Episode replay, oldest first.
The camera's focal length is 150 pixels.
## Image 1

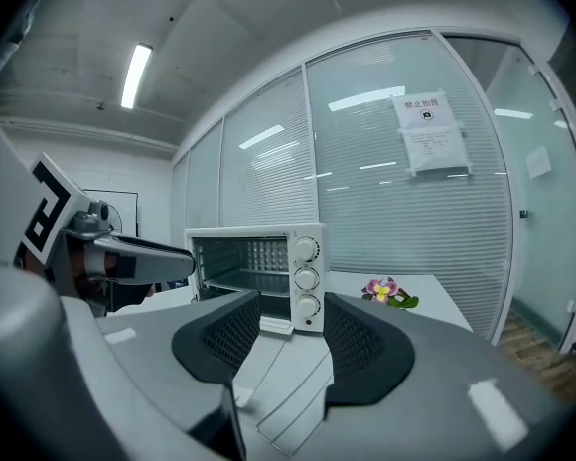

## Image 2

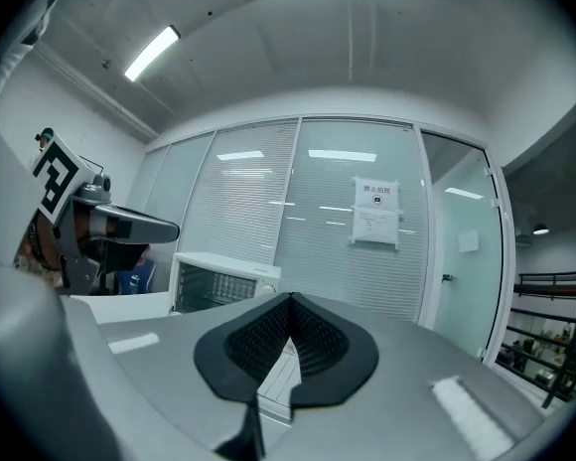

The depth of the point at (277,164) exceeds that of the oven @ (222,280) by 18.6 inches.
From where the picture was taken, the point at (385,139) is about 38.3 inches away.
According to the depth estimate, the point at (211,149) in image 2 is 58.6 inches from the camera.
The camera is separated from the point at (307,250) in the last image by 39.9 inches.
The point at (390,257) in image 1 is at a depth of 25.4 inches.
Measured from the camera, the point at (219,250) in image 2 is 47.2 inches away.
